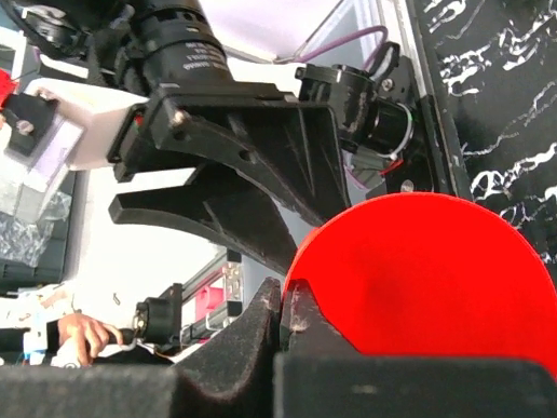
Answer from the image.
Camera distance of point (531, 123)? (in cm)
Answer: around 40.9 cm
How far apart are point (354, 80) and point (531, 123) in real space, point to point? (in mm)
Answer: around 171 mm
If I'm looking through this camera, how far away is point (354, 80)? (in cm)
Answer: around 46.9 cm
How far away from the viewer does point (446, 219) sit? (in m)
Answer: around 0.134 m
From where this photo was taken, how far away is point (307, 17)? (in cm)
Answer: around 79.2 cm
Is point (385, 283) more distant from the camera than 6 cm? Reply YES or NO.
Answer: YES
